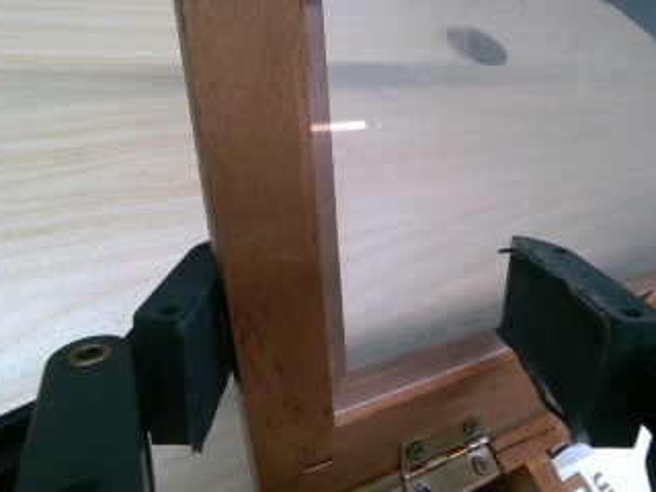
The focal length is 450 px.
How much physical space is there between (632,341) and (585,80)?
353mm

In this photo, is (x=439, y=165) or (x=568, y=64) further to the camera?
(x=568, y=64)

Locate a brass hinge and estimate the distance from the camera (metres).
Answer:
(443, 462), 0.101 metres

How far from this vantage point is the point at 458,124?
26.8 centimetres

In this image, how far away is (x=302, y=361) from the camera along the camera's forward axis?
0.264 feet

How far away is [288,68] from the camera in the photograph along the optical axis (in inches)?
2.74

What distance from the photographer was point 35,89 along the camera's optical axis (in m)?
0.202

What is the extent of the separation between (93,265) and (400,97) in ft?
0.635

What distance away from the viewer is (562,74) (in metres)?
0.343

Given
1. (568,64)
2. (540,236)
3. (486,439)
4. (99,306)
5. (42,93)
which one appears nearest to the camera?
(486,439)

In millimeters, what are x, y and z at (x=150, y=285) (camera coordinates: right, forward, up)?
(-64, 162, -14)

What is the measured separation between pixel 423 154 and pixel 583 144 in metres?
0.129

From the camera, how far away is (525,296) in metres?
0.091

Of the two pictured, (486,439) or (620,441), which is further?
(486,439)

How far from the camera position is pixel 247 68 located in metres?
0.068

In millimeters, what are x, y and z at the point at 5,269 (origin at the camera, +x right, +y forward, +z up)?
(-109, 153, -8)

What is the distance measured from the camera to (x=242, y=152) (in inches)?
2.79

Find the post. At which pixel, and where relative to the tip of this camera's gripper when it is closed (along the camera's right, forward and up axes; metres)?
(263,224), offset (-0.023, -0.039, 0.011)
